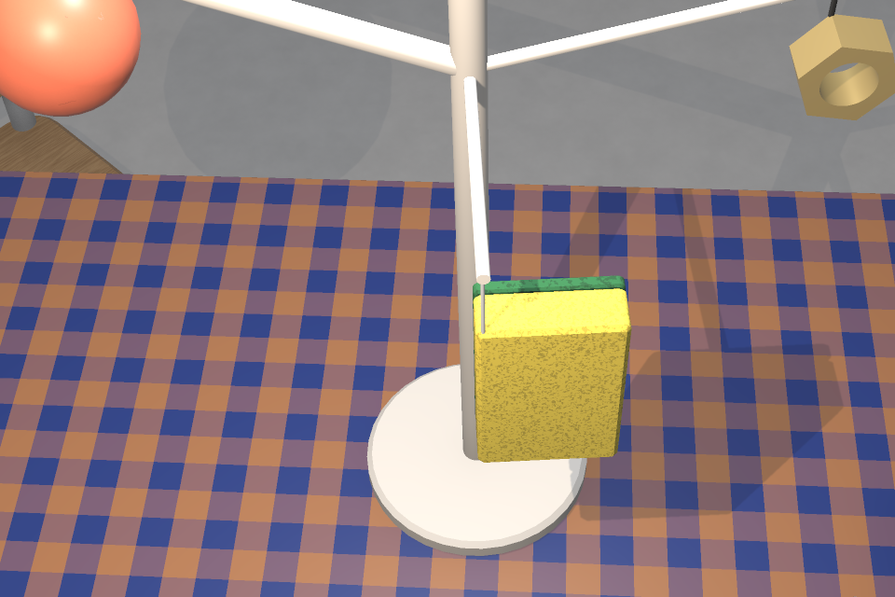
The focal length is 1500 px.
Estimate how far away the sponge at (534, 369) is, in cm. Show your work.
Actual span ≈ 6.1 cm
Endpoints: (475, 372), (626, 365)
Span in the image = √((626 − 475)² + (372 − 365)²) = 151 px
Depth = focal length × actual span / span in the image = 1500 × 6.1 / 151 = 60.6 cm
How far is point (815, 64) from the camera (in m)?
0.613
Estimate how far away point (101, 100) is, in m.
0.610
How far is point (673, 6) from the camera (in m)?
2.523
